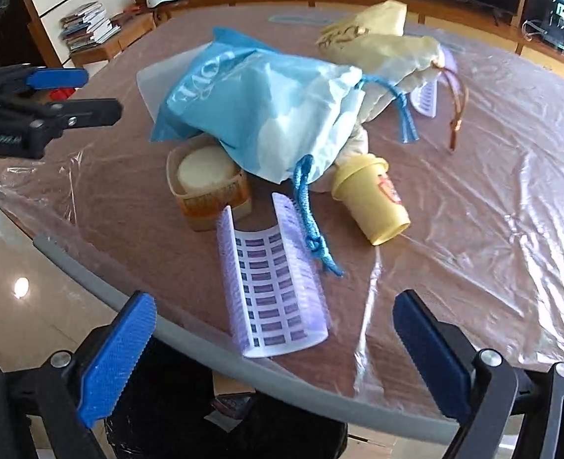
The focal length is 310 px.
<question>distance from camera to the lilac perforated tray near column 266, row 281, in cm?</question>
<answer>Roughly 14.2 centimeters.</answer>
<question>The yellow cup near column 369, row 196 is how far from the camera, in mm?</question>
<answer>Roughly 154 millimeters.</answer>
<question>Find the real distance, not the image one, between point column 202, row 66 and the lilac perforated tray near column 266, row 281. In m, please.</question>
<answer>Roughly 0.135 meters.</answer>
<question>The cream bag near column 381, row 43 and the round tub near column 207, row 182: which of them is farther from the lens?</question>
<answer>The cream bag.</answer>
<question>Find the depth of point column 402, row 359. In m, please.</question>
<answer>Roughly 0.133 meters.</answer>
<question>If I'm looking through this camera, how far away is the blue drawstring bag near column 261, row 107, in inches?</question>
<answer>Roughly 5.8 inches.</answer>
